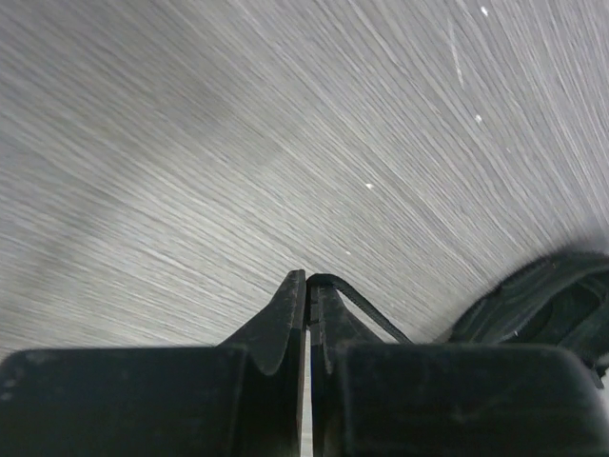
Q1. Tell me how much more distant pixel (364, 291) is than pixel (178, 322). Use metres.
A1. ~0.038 m

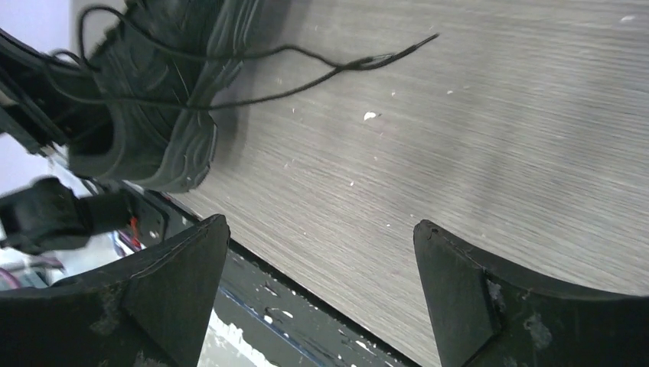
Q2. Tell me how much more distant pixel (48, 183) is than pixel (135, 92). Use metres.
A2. ~0.157 m

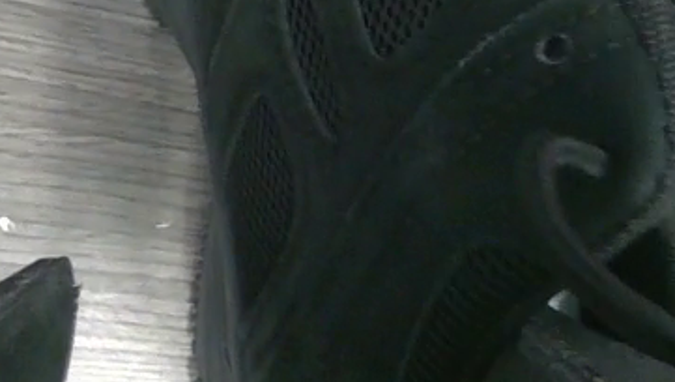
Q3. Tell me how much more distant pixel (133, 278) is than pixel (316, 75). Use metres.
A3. ~0.073 m

